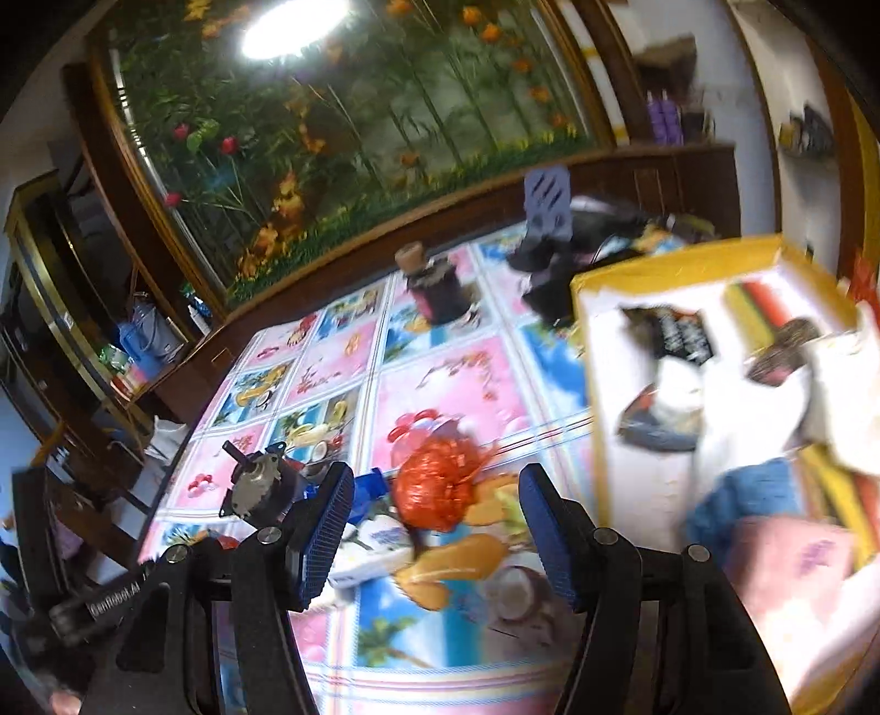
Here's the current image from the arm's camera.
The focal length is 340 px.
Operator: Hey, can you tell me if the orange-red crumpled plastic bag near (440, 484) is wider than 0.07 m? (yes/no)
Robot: no
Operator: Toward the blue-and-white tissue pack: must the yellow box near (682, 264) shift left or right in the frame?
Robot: left
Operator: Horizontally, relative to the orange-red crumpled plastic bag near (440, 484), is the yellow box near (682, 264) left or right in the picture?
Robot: right
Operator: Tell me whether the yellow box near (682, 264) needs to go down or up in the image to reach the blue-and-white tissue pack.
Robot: down
